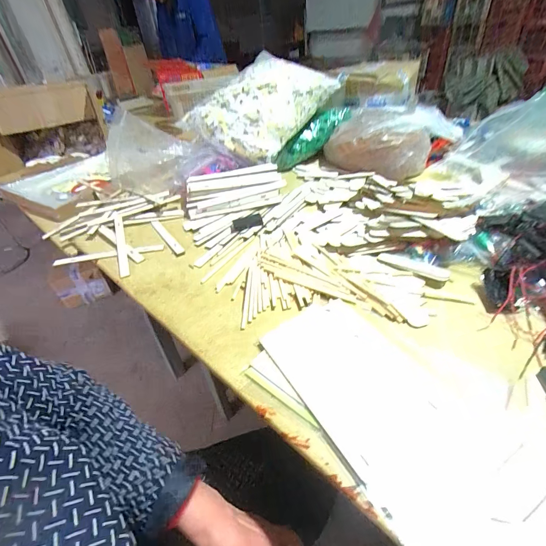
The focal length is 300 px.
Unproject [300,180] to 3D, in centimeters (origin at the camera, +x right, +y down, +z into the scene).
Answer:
(7.1, -23.6, 77.1)

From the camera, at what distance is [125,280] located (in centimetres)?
50.3

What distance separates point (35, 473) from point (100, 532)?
53 millimetres

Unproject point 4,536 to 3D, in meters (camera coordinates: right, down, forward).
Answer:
(-0.137, 0.134, 0.154)

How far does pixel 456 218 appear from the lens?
51.5cm

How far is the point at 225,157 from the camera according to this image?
2.292 ft

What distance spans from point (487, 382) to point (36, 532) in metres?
0.391

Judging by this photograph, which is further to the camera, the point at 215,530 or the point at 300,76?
the point at 300,76

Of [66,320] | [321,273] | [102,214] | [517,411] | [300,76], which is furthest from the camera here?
[66,320]

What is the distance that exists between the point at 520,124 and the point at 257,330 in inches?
30.56

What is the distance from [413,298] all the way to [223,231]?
0.357 m

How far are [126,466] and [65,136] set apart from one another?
127.8 centimetres

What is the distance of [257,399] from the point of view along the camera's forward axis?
32.7 cm

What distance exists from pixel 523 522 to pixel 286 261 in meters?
0.373

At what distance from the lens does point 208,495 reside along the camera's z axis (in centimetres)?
34.1

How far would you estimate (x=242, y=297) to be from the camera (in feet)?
1.498

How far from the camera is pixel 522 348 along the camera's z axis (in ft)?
1.143

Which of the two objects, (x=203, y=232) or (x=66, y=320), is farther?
(x=66, y=320)

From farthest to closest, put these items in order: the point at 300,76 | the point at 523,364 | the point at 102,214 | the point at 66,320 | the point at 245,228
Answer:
the point at 66,320, the point at 300,76, the point at 102,214, the point at 245,228, the point at 523,364

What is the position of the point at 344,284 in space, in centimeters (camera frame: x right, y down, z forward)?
(10.3, 1.6, 44.0)

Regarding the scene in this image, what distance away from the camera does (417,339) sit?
370 mm

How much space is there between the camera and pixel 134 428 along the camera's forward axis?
346mm
